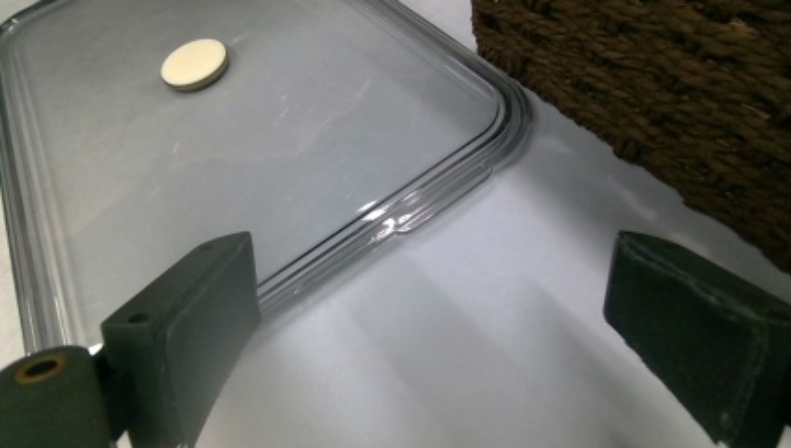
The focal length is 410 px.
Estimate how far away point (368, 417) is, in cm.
11.5
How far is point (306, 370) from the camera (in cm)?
12.4
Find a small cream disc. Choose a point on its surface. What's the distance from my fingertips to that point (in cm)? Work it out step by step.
Where the fingertips would meet: pixel (426, 247), depth ≈ 11.2 cm
Small cream disc: pixel (196, 62), depth ≈ 20.7 cm
Ahead = object depth − fingertip depth = 20.7 − 11.2 = 9.5 cm
Right of the fingertips ≈ -11.1 cm
Down from the fingertips ≈ -8.9 cm
Straight-line distance = √(ahead² + right² + down²) = √(9.5² + (-11.1)² + (-8.9)²) = 17.1 cm
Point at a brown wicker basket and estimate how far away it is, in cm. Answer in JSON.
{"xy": [663, 70], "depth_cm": 11.5}
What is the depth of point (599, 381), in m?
0.109
